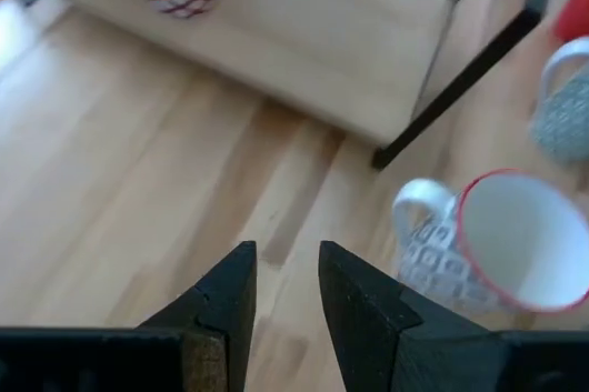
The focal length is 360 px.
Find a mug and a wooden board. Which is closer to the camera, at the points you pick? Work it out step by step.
Mug: pixel (502, 251), depth ≈ 21.8 cm
Wooden board: pixel (331, 49), depth ≈ 33.1 cm
Compare the depths: 21.8 < 33.1
Answer: mug
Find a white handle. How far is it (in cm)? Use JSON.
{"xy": [423, 192], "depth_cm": 22.8}
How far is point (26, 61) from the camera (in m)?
0.347
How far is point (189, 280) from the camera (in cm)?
28.7
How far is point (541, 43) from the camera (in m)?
0.421
